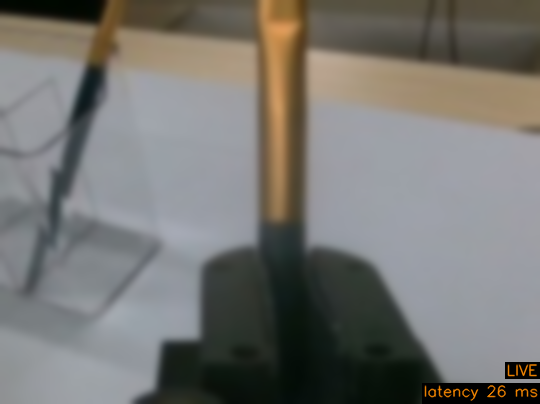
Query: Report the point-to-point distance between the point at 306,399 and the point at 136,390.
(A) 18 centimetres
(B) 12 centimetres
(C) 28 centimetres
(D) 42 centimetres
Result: A
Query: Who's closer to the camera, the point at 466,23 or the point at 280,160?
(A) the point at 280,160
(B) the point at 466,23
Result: A
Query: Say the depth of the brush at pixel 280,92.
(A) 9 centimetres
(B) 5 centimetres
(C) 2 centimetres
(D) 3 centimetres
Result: A
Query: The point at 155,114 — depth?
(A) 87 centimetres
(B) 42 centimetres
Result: B
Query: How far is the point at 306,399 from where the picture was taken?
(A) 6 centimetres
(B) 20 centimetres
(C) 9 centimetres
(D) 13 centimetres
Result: C
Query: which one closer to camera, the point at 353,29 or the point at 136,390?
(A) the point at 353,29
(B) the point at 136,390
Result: B
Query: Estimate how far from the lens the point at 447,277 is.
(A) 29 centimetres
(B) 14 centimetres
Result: A
